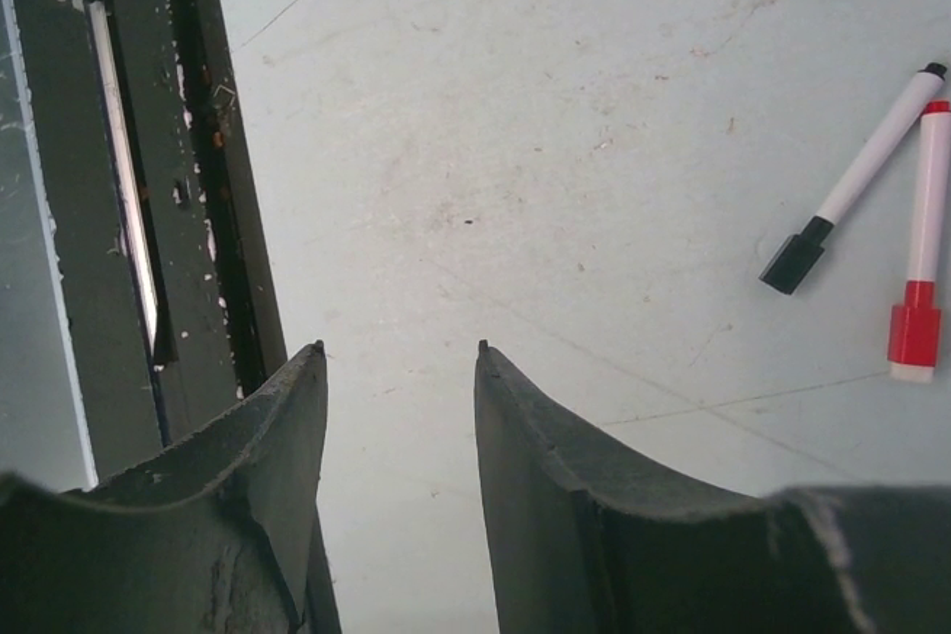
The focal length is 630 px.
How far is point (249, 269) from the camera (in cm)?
36.5
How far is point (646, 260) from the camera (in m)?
0.289
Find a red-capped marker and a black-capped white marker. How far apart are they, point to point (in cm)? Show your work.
Red-capped marker: pixel (915, 315), depth ≈ 24.5 cm
Black-capped white marker: pixel (792, 264), depth ≈ 25.9 cm
Difference across the image ≈ 4.5 cm
Depth difference = 25.9 - 24.5 = 1.4 cm
Total distance = √(difference across the image² + depth difference²) = √(4.5² + 1.4²) = 4.7 cm
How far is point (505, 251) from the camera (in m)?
0.311
